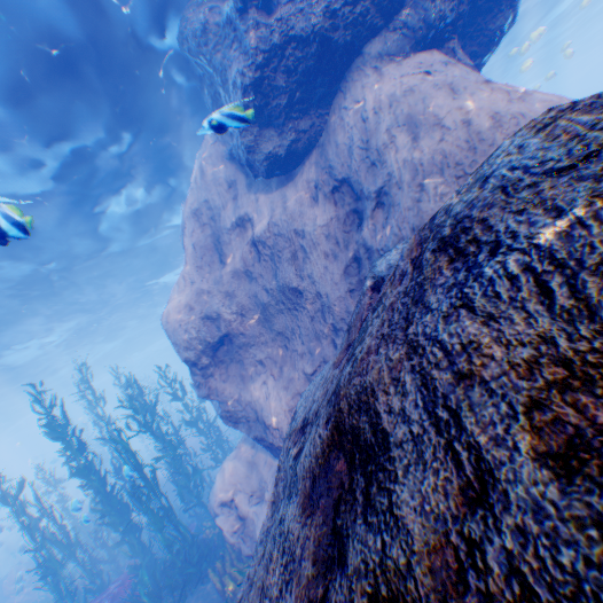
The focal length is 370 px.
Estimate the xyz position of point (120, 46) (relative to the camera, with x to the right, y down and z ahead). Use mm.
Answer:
(-4181, -5896, 8424)

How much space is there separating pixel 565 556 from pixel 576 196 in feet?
3.53

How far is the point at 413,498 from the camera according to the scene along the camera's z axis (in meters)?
1.19

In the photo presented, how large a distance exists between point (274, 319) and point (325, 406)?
19.5 ft

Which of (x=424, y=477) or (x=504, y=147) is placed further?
(x=504, y=147)

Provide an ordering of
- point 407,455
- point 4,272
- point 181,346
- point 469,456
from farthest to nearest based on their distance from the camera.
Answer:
point 4,272 > point 181,346 > point 407,455 > point 469,456

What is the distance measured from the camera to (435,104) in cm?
583

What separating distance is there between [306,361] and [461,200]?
6294 mm

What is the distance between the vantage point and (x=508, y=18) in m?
7.16

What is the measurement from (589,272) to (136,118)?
12.5 m

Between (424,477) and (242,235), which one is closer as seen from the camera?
(424,477)

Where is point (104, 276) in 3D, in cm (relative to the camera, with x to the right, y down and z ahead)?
(-1114, -140, 2057)

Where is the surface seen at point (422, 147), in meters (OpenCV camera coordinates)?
(1.86, -2.38, 5.69)

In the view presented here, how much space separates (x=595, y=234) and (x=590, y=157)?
0.40 m

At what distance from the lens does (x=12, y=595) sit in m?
17.4

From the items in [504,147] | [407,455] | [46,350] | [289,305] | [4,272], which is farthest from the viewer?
[46,350]

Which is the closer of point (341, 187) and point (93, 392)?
point (341, 187)

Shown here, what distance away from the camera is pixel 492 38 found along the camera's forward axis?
729 centimetres

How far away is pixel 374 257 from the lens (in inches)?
256

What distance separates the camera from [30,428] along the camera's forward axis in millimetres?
63153

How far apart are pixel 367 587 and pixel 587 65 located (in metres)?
93.0

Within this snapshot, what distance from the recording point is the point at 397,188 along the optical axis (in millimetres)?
5879

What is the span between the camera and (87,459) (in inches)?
442
